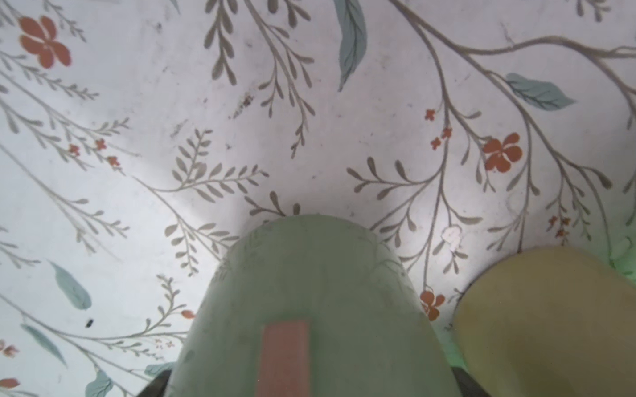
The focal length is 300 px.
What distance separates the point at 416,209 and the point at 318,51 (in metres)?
0.070

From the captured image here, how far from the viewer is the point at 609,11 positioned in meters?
0.104

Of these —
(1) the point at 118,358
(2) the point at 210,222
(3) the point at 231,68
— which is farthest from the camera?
(1) the point at 118,358

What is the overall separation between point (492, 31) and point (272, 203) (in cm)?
9.8

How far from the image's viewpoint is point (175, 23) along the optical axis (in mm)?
99

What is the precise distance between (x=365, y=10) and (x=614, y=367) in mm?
130

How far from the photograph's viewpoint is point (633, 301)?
10.4 cm

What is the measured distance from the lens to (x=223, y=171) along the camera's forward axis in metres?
0.118

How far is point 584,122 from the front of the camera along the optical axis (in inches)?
4.64

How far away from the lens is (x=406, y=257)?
13.6 cm

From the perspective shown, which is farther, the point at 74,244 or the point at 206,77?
the point at 74,244

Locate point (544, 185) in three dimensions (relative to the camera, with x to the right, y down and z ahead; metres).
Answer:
(0.096, -0.005, 0.127)

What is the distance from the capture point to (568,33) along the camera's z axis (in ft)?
0.349

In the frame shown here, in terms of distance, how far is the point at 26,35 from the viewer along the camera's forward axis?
0.099m

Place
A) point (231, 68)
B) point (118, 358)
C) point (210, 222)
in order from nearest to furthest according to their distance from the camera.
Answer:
point (231, 68), point (210, 222), point (118, 358)

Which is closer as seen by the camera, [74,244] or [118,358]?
[74,244]

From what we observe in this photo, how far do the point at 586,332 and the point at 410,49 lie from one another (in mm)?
109

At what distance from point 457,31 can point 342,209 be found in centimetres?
7.2

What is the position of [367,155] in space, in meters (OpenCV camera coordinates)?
(0.019, -0.016, 0.118)

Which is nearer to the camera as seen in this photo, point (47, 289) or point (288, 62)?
point (288, 62)

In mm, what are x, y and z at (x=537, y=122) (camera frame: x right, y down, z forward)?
(85, -27, 117)

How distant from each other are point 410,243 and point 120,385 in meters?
0.173

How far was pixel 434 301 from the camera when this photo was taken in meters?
0.146
